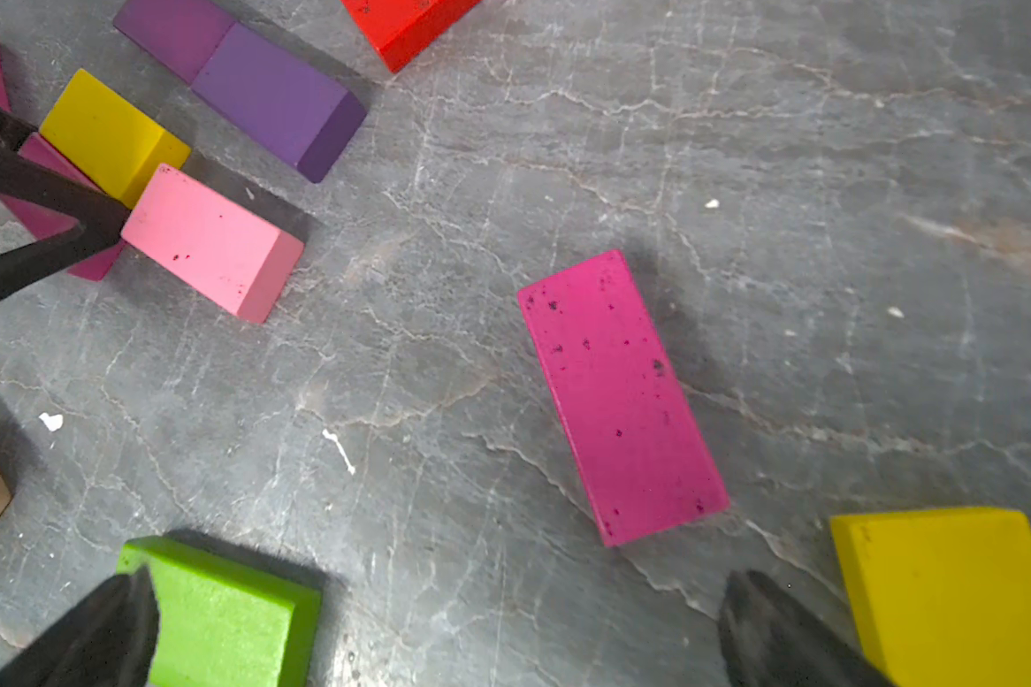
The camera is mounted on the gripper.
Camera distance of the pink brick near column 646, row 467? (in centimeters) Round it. The depth is 13 cm.
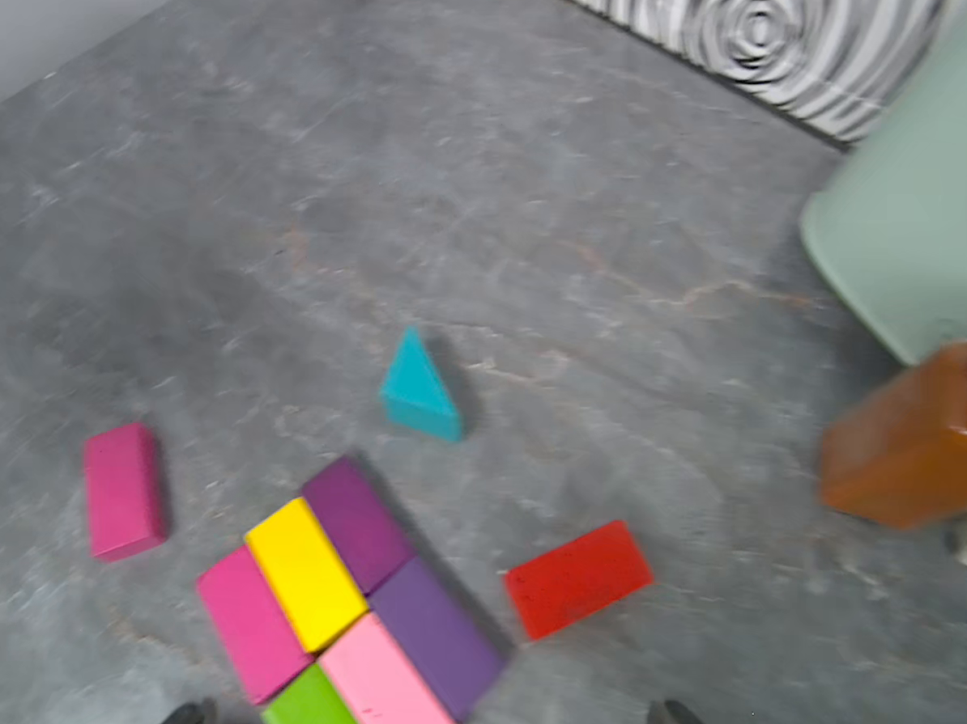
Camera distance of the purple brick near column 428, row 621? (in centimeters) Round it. The depth is 24 cm.
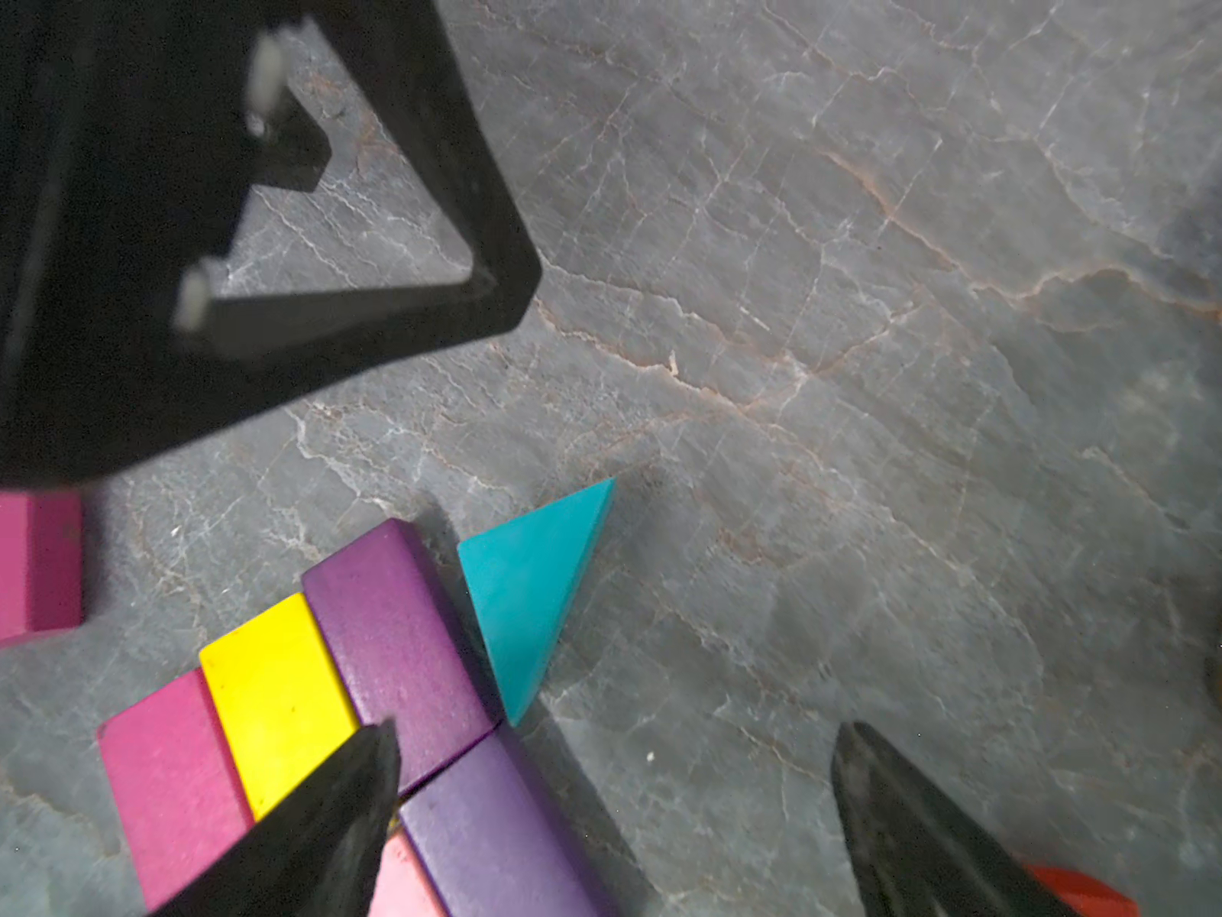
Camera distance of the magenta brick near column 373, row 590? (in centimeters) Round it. The depth is 14 cm.
